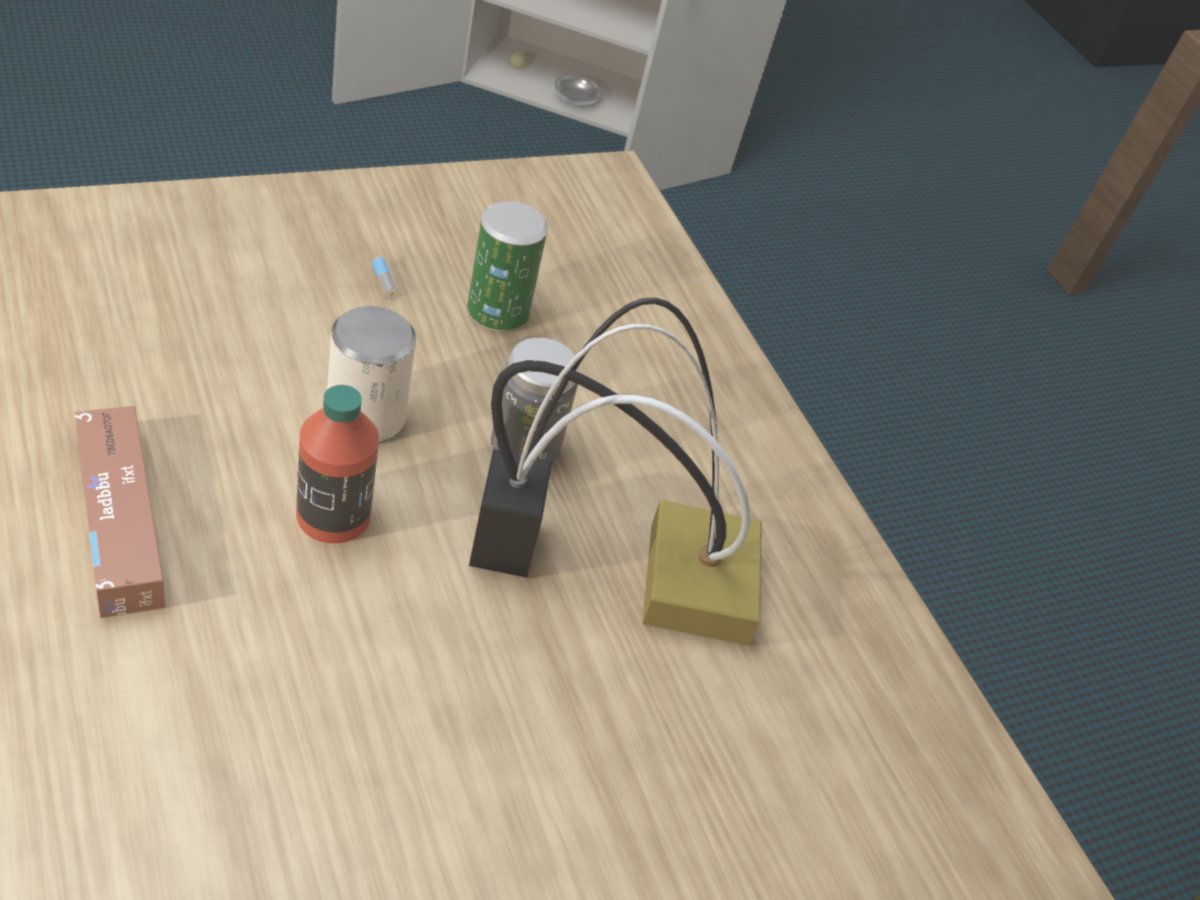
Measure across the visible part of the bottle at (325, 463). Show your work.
Physical size ≈ 6.2 cm
Opposite edges: (298, 462), (375, 466)
Apparent size = sqrt((375 - 298)^2 + (466 - 462)^2) = 77 px
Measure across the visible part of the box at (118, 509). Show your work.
Physical size ≈ 4.9 cm
Opposite edges: (87, 514), (150, 506)
Apparent size = sqrt((150 - 87)^2 + (514 - 506)^2) = 64 px
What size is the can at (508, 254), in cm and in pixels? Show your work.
Physical size ≈ 13.3 cm
Opposite edges: (496, 330), (518, 202)
Apparent size = sqrt((518 - 496)^2 + (330 - 202)^2) = 130 px
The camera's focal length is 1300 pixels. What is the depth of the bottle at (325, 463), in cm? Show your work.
Depth = focal length * physical size / apparent size = 1300 * 6.2 / 77 = 104.7 cm
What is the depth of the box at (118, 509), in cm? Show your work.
Depth = focal length * physical size / apparent size = 1300 * 4.9 / 64 = 99.5 cm
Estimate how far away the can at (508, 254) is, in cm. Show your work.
Depth = focal length * physical size / apparent size = 1300 * 13.3 / 130 = 133.0 cm
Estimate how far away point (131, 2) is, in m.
2.81
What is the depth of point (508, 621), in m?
1.09
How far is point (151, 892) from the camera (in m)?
0.89
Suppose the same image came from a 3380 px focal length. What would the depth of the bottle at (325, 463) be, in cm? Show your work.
Depth = focal length * physical size / apparent size = 3380 * 6.2 / 77 = 272.2 cm
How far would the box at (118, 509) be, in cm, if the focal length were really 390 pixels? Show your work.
Depth = focal length * physical size / apparent size = 390 * 4.9 / 64 = 29.9 cm
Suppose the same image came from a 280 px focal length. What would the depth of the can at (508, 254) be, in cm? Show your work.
Depth = focal length * physical size / apparent size = 280 * 13.3 / 130 = 28.6 cm
